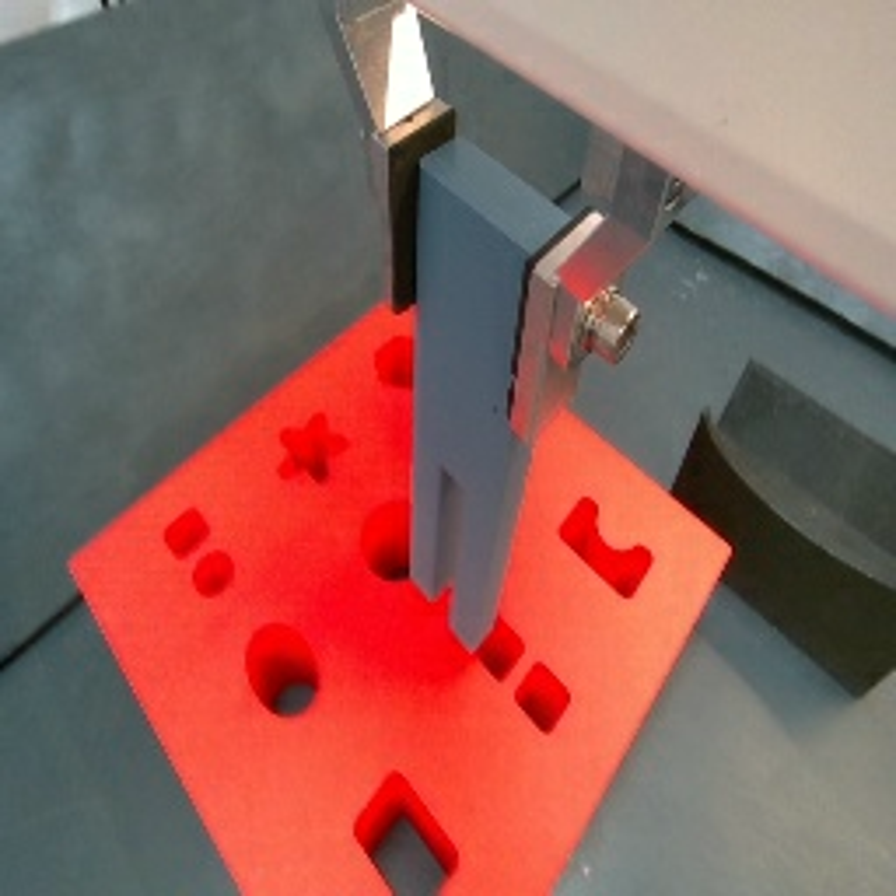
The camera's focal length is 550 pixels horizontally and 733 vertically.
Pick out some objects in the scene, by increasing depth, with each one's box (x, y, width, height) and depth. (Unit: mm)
- red board with holes: [74, 308, 654, 588], 250 mm
- black curved block: [672, 364, 224, 329], 335 mm

